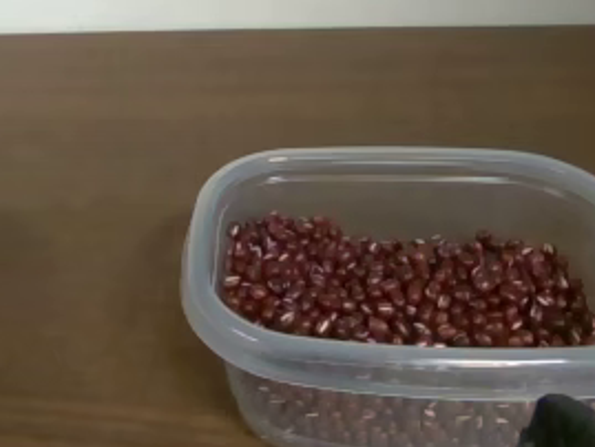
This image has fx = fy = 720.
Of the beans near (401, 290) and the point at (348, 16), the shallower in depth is the beans near (401, 290).
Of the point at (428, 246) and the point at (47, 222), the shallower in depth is the point at (428, 246).
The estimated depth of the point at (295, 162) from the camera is 0.302 meters.
